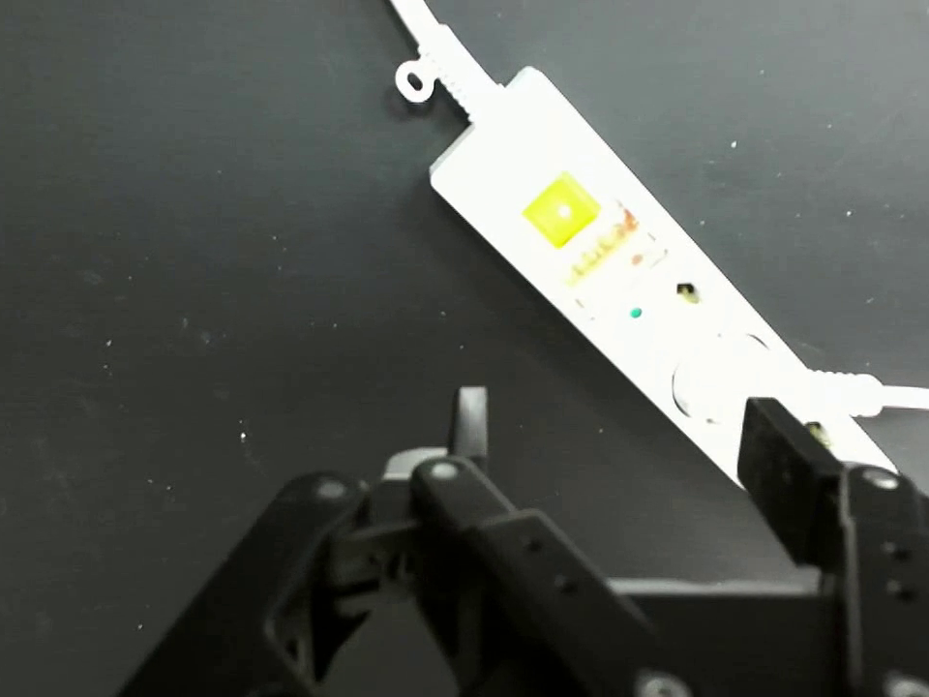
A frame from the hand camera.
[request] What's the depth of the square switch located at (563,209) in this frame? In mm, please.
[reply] 264 mm.
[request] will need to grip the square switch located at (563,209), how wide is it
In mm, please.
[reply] 23 mm.
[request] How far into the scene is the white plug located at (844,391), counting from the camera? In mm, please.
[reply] 265 mm.
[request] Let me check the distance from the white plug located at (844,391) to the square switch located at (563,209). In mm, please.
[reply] 125 mm.
